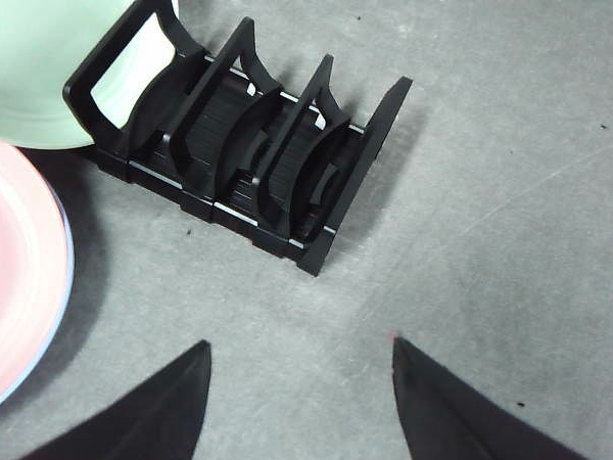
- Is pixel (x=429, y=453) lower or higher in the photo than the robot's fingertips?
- lower
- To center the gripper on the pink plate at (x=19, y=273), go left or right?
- left
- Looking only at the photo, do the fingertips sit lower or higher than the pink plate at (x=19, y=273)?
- lower
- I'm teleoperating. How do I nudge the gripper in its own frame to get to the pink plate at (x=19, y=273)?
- left: 0.177 meters, down: 0.050 meters and forward: 0.161 meters
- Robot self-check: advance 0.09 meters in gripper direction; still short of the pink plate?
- yes
